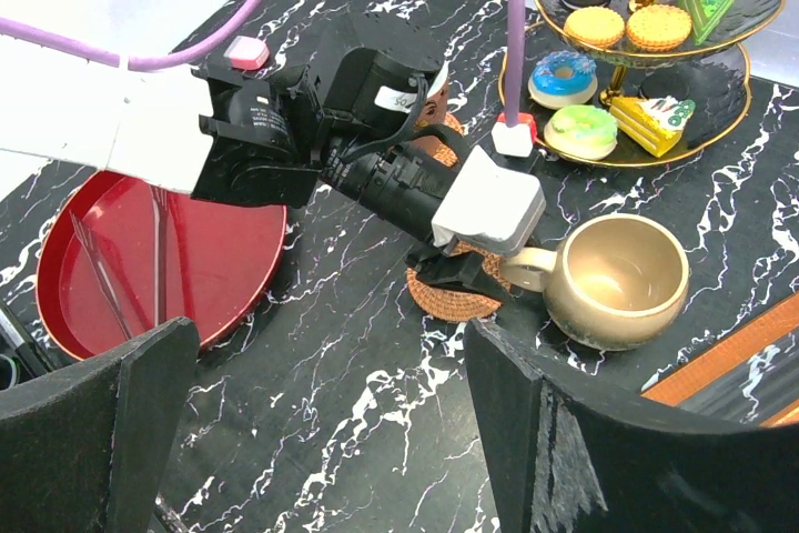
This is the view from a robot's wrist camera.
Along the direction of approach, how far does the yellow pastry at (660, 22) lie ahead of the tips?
33.2 centimetres
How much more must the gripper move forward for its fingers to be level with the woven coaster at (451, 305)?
18.2 centimetres
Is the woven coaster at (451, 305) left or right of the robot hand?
Right
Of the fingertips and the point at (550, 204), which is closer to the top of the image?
The point at (550, 204)
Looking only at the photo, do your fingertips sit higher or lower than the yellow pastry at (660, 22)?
Lower
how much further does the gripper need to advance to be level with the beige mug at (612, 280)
17.8 centimetres
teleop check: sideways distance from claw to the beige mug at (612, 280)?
Right 23.7 centimetres
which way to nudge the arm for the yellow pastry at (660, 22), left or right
Right
